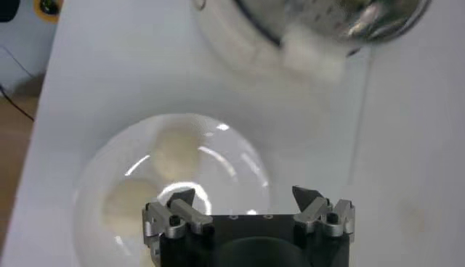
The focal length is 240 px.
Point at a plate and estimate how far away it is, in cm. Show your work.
Location: (125, 180)
Edges: (73, 227), (251, 144)
Size in the image = √((251 − 73)² + (227 − 144)²) = 196 px
Real size ≈ 29.4 cm
Distance = focal length × real size / size in the image = 240 × 29.4 / 196 = 36.0 cm
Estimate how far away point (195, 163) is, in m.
0.404
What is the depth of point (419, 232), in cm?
40.1
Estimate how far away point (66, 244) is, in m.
0.344
